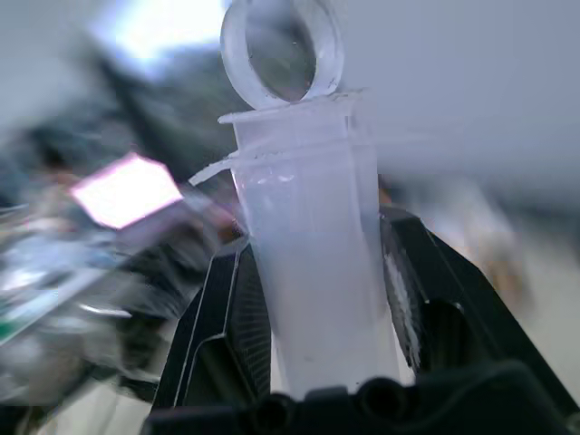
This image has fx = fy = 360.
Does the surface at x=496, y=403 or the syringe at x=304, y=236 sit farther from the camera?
the syringe at x=304, y=236
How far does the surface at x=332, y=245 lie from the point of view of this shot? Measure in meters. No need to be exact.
about 0.09 m
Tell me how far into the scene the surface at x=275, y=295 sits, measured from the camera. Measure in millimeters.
about 93 mm
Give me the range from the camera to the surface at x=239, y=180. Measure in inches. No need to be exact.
about 3 in
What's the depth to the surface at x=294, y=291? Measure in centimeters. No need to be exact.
about 9 cm
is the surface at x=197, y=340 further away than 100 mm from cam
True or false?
false
